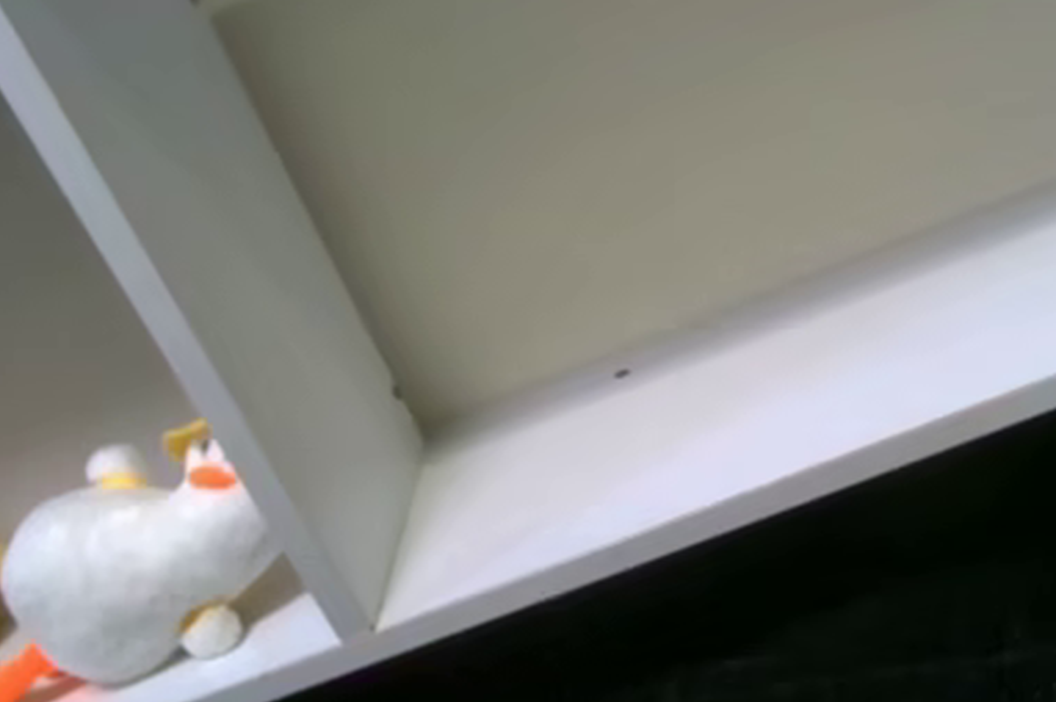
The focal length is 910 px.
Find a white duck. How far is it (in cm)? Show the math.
Position in the image: (131, 554)
Opposite edges: (50, 501), (119, 685)
Apparent size = √((119 − 50)² + (685 − 501)²) = 197 px
True size ≈ 7.7 cm
Distance from the camera = focal length × true size ÷ apparent size = 910 × 7.7 ÷ 197 = 35.6 cm
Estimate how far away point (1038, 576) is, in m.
0.355
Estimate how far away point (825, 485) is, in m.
0.307
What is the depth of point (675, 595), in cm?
43.9
